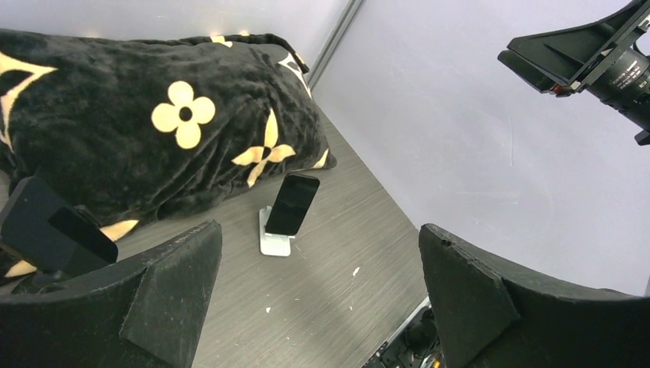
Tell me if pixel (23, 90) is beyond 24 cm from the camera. Yes
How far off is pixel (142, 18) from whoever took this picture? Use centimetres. 60.9 cm
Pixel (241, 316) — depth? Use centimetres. 59.4 cm
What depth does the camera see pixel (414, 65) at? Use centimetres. 86.9 cm
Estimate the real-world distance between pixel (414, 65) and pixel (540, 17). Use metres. 0.289 m
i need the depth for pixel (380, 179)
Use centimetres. 101.2 cm
